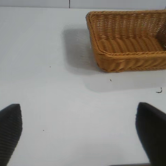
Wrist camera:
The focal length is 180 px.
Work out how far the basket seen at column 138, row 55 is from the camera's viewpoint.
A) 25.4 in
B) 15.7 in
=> B
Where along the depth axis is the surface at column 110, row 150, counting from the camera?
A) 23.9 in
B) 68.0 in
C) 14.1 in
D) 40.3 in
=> C
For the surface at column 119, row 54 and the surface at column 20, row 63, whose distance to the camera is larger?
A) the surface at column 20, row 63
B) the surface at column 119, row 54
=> A
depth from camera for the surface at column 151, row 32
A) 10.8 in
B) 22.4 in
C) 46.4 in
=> B
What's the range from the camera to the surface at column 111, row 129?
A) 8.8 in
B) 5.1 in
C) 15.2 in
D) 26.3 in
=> C
